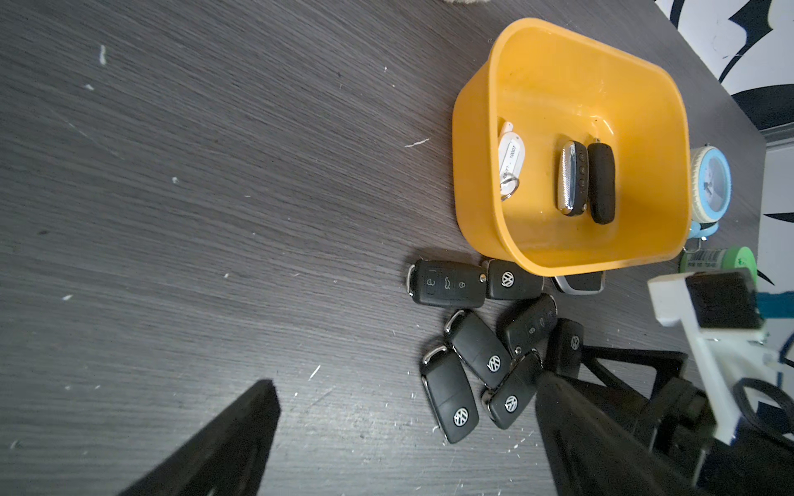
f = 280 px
- which is smaller irl, the yellow box at pixel [558, 83] or the black car key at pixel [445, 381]
- The black car key.
- As the camera sees it, how much left or right, up or down, and forward or back does the black car key at pixel [445, 381] need to travel to get to the yellow box at pixel [558, 83]? [centimetres]
- 11 centimeters right / 24 centimeters up / 5 centimeters forward.
